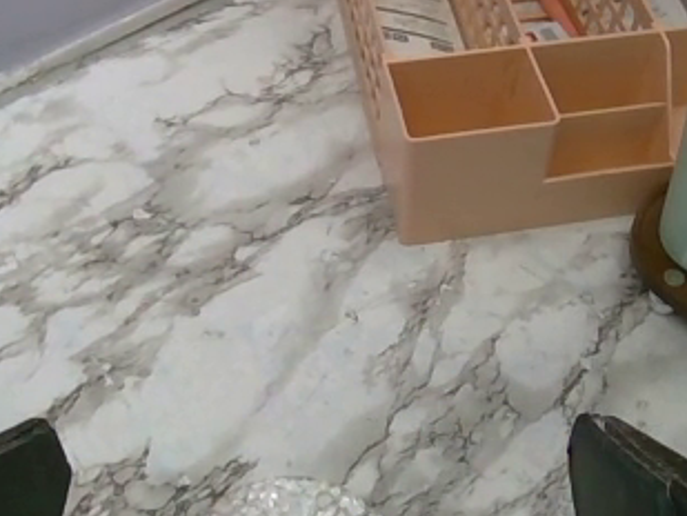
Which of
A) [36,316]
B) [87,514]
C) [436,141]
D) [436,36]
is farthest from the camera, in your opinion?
[436,36]

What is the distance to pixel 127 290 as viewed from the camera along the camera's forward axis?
50.9cm

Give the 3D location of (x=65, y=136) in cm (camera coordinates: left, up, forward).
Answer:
(18.4, 8.0, 58.9)

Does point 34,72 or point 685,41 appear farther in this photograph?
point 34,72

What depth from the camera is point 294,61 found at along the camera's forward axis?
631 mm

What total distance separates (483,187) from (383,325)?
0.10m

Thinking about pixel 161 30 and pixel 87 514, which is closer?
pixel 87 514

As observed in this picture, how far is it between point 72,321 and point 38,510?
14.82 inches

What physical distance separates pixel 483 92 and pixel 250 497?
26.7cm

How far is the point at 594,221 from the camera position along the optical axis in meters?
0.53

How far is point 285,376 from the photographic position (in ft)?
1.55

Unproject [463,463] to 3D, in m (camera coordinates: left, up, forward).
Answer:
(-0.061, -0.105, 0.438)

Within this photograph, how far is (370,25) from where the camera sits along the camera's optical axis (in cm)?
53.7

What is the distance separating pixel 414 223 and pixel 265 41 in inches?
8.51

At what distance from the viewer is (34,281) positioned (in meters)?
0.51

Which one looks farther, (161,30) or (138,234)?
(161,30)

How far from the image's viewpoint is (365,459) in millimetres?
440

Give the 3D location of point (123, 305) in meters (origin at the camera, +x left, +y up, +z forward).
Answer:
(0.126, -0.028, 0.503)

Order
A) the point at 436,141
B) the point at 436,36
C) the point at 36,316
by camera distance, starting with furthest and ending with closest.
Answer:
the point at 436,36, the point at 36,316, the point at 436,141

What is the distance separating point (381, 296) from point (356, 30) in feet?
0.63

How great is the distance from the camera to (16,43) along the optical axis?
636 mm

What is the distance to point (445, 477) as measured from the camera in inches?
17.06

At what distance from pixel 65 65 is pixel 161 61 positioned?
69 mm
